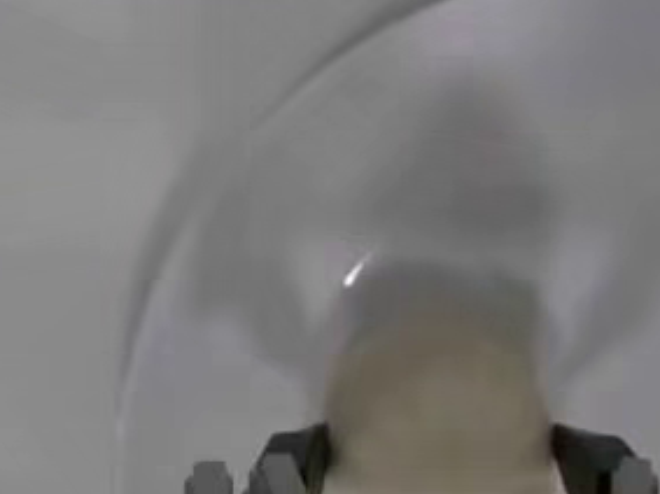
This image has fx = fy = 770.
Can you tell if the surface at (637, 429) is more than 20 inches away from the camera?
no
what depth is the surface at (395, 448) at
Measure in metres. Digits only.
0.234
